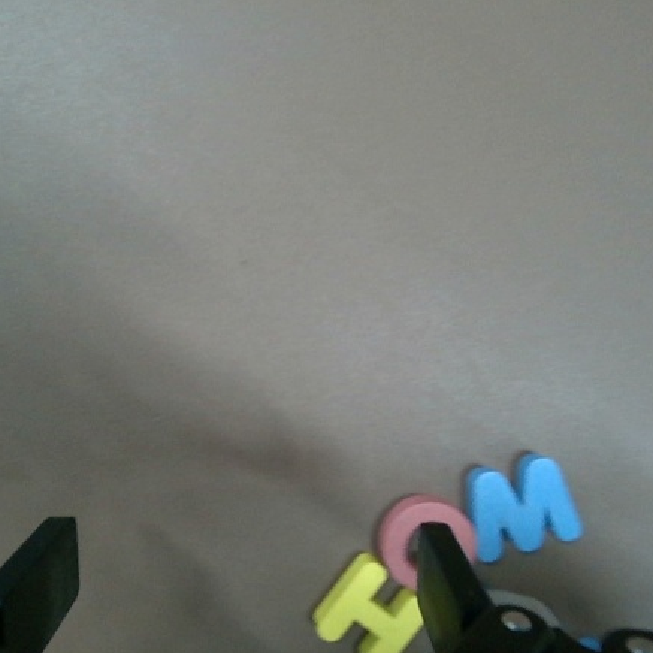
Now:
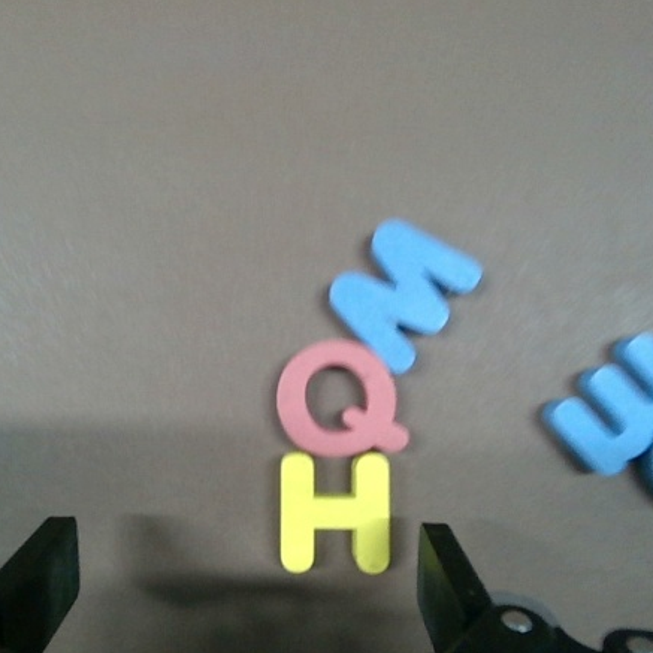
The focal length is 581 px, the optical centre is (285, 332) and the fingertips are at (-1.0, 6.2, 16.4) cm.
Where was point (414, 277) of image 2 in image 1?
[537, 505]
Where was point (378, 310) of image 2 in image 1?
[499, 511]
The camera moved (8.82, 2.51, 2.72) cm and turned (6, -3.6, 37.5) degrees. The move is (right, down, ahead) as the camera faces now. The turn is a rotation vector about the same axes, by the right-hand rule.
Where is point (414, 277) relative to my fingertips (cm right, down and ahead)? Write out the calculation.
Same point in image 1: (537, 505)
Lens distortion: small
Without the rotation = (537, 505) rotated by (-6, 3.6, -37.5) degrees = (662, 361)
Disparity in x = 662 − 414 = 248 px
Pixels from centre = 662 − 285 = 377 px
Depth = (focal length × move right − pixels from centre × move ahead) / disparity = (581 × 8.82 − 377 × 2.72) / 248 = (5124.42 − 1025.44) / 248 = 4098.98 / 248 = 16.5 cm
Right of the camera = (x − centre x) × depth / focal length = (414 − 285) × 16.5 / 581 = 3.7 cm
Down from the camera = (y − centre y) × depth / focal length = (277 − 332) × 16.5 / 581 = -1.6 cm
From the fingertips = (right, down, depth) − fingertips = (3.7, -1.6, 16.5) − (-1.0, 6.2, 16.4) = (4.7, -7.8, 0.1) cm
Would the fingertips close on that exact spot? no
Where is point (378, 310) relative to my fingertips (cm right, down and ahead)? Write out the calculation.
Same point in image 1: (499, 511)
Lens distortion: small
Without the rotation = (499, 511) rotated by (-6, 3.6, -37.5) degrees = (634, 390)
Disparity in x = 634 − 378 = 256 px
Pixels from centre = 634 − 285 = 349 px
Depth = (focal length × move right − pixels from centre × move ahead) / disparity = (581 × 8.82 − 349 × 2.72) / 256 = (5124.42 − 949.28) / 256 = 4175.14 / 256 = 16.3 cm
Right of the camera = (x − centre x) × depth / focal length = (378 − 285) × 16.3 / 581 = 2.6 cm
Down from the camera = (y − centre y) × depth / focal length = (310 − 332) × 16.3 / 581 = -0.6 cm
From the fingertips = (right, down, depth) − fingertips = (2.6, -0.6, 16.3) − (-1.0, 6.2, 16.4) = (3.6, -6.8, -0.1) cm
Would the fingertips close on that exact spot? no
